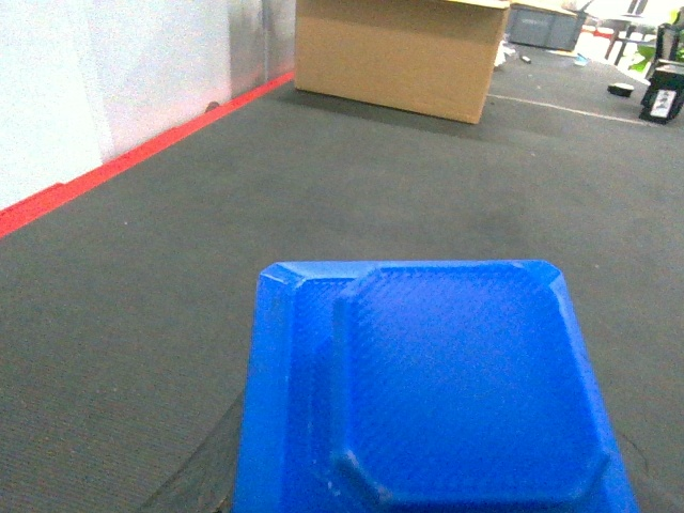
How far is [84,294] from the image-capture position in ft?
1.309

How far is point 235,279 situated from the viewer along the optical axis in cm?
44.2

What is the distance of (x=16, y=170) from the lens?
0.515 meters

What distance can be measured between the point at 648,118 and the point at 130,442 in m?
1.525

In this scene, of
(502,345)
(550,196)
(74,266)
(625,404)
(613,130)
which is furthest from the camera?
(613,130)

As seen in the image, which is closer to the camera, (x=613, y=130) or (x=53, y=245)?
(x=53, y=245)

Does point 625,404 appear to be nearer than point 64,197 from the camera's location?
Yes

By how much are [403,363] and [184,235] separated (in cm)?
48.2

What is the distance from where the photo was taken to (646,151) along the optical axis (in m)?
1.011

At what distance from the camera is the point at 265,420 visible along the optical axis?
0.066 metres

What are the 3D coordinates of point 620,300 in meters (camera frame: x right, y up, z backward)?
(0.303, -0.038, -0.490)

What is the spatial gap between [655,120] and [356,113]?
3.058 feet

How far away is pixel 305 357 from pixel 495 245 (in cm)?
53.0

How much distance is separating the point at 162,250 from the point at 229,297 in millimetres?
113

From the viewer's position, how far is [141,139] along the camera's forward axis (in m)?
0.720

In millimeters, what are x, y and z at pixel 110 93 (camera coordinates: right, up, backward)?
(-359, 257, -631)

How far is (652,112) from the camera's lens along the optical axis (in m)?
1.264

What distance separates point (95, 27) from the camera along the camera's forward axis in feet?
1.905

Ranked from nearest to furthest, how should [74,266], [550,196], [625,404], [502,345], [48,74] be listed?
[502,345], [625,404], [74,266], [48,74], [550,196]

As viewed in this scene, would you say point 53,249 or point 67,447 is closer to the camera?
point 67,447

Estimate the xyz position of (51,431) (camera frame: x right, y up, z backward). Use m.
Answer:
(-0.203, -0.110, -0.288)

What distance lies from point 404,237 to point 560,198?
340 millimetres

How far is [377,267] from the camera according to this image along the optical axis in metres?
0.070
